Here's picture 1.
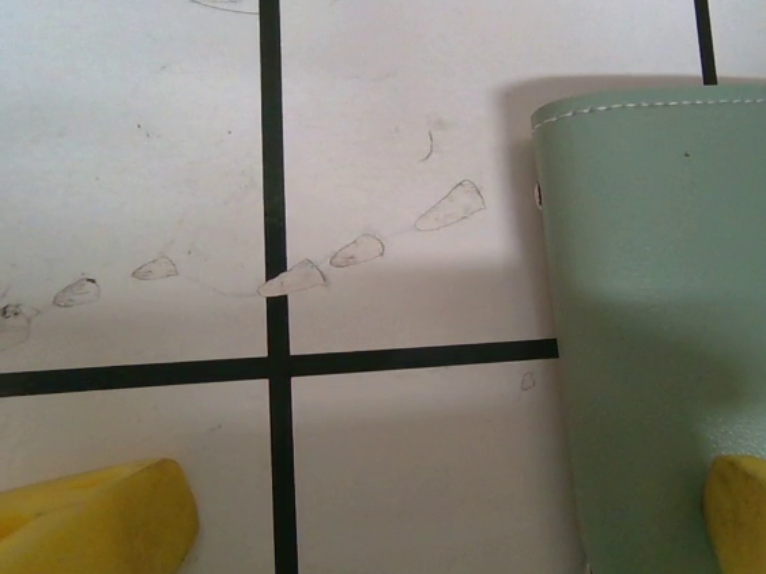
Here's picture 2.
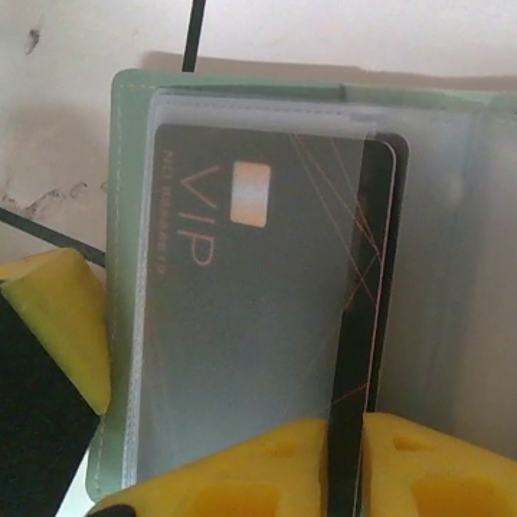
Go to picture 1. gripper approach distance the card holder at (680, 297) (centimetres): 1.6
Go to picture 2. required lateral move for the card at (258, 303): left
